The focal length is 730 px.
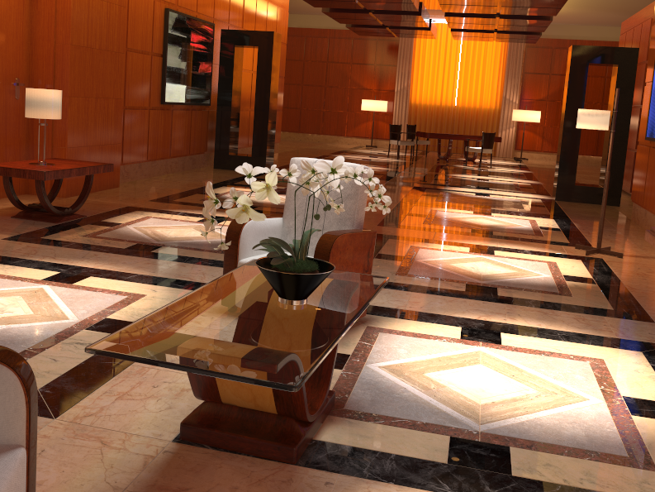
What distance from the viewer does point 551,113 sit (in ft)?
74.7

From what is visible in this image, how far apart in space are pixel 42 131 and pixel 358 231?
5532mm

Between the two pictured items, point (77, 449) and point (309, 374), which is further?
point (77, 449)

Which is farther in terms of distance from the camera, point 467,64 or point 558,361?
point 467,64

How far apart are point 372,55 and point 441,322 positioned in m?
20.0

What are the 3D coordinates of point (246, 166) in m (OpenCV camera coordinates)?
(-0.35, -0.34, 3.09)

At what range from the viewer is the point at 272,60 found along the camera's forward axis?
1265cm

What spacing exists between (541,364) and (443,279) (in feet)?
6.14

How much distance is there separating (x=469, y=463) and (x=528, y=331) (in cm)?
193

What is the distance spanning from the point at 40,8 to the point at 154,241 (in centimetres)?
361

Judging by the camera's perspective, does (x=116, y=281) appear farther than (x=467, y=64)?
No

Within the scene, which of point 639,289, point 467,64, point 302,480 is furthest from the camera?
point 467,64

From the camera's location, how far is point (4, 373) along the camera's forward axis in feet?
6.39

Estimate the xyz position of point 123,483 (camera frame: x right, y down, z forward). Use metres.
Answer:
(-0.69, 0.80, 2.52)

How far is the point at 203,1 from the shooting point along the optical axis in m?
12.2

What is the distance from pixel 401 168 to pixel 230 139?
469cm

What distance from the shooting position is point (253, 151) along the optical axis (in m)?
13.0

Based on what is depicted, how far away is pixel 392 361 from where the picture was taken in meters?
3.93

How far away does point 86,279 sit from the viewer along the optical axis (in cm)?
504

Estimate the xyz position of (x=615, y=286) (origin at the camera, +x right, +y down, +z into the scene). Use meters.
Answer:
(2.35, 0.32, 6.12)

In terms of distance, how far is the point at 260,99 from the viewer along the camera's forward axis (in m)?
12.8

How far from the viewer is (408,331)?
446cm

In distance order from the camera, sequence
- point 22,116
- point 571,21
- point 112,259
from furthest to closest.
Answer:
point 571,21 → point 22,116 → point 112,259
